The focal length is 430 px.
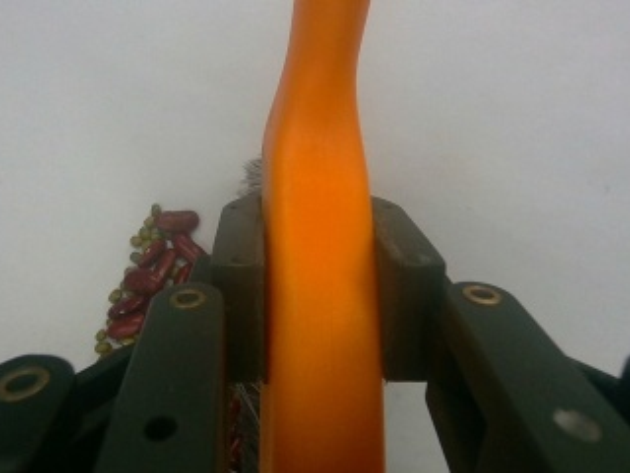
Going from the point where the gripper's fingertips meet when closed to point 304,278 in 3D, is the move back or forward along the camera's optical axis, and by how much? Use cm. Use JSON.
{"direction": "back", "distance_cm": 3.9}

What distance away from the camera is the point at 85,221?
162 millimetres

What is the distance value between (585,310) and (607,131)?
0.087 metres

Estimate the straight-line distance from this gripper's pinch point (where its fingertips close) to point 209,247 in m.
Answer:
0.065

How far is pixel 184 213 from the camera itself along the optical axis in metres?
0.166

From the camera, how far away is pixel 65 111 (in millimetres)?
178

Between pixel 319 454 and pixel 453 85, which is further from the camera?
pixel 453 85

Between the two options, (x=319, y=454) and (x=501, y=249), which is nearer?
(x=319, y=454)

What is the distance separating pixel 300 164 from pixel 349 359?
3.6 centimetres

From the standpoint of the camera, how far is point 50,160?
0.169 metres

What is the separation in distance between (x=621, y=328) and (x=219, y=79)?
193 mm

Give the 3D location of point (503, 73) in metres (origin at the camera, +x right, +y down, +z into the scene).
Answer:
(0.089, -0.077, 0.211)

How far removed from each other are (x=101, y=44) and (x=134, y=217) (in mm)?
92

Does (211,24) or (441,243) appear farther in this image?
(211,24)

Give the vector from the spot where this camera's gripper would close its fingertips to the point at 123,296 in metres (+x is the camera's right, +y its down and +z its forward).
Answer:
(-0.070, 0.016, 0.041)

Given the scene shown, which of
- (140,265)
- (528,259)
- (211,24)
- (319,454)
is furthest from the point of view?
(211,24)

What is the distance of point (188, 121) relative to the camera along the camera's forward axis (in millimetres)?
183

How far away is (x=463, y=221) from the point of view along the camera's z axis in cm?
18.1

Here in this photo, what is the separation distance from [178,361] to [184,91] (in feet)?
0.530

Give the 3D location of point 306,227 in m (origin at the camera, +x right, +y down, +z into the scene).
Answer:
(-0.002, -0.002, 0.074)

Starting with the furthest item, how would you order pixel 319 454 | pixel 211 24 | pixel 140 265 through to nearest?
pixel 211 24 → pixel 140 265 → pixel 319 454

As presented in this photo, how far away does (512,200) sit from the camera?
188 mm

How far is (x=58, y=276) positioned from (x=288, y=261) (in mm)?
123

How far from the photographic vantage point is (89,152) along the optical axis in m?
0.173

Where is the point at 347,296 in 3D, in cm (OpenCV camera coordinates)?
(0.6, 1.1, 7.6)

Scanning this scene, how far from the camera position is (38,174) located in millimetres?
167

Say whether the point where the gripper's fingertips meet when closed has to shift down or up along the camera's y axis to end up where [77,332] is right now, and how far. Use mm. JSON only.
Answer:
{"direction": "down", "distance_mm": 28}
